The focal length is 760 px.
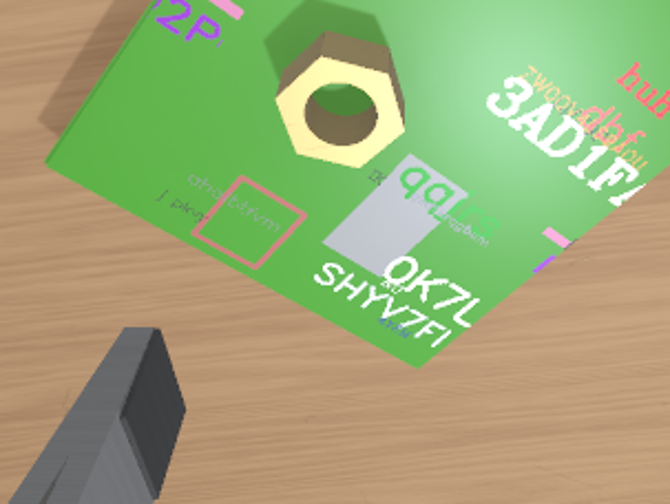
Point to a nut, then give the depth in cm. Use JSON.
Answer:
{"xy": [341, 129], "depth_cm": 17.9}

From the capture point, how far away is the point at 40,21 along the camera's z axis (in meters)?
0.19

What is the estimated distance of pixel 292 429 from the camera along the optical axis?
0.940ft

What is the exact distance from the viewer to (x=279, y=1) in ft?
0.55

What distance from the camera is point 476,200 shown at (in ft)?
0.65

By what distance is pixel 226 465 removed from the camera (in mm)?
302
